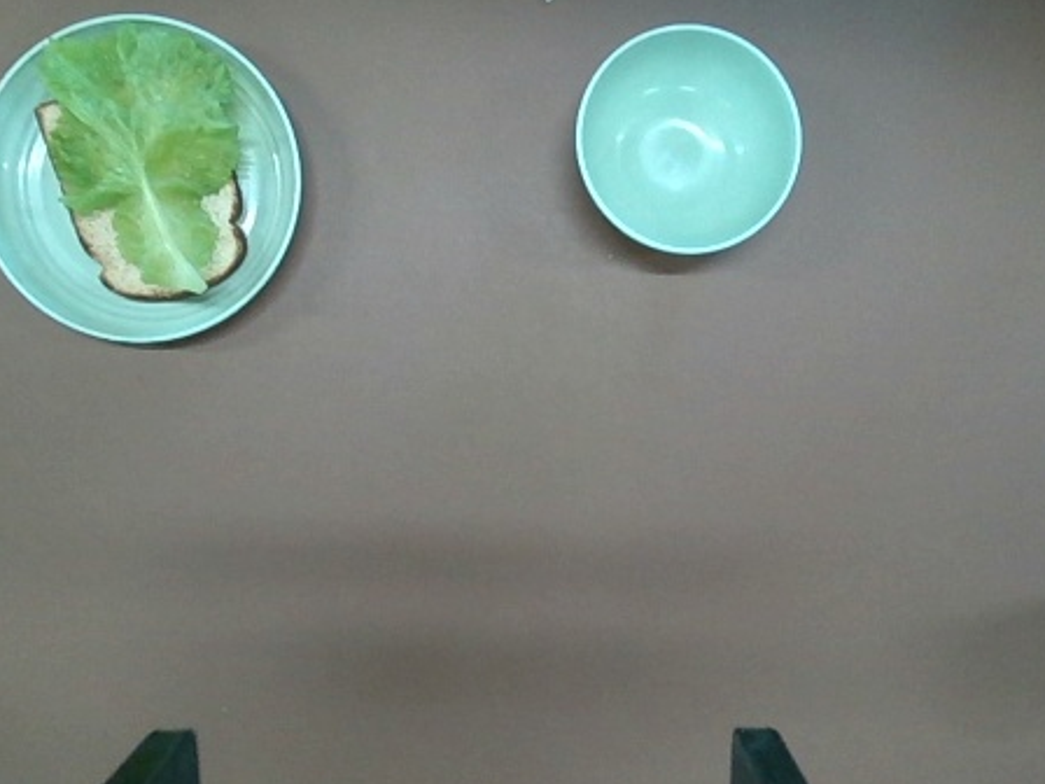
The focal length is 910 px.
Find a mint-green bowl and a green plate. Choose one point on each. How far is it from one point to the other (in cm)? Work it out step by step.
Mint-green bowl: at (686, 127), depth ≈ 56.8 cm
Green plate: at (38, 250), depth ≈ 56.3 cm
Gap in the image plane ≈ 41.4 cm
Depth gap = 56.8 - 56.3 = 0.5 cm
Total distance = √(gap in the image plane² + depth gap²) = √(41.4² + 0.5²) = 41.4 cm
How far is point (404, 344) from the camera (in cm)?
58.6
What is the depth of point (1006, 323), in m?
0.60
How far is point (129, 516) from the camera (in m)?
0.58
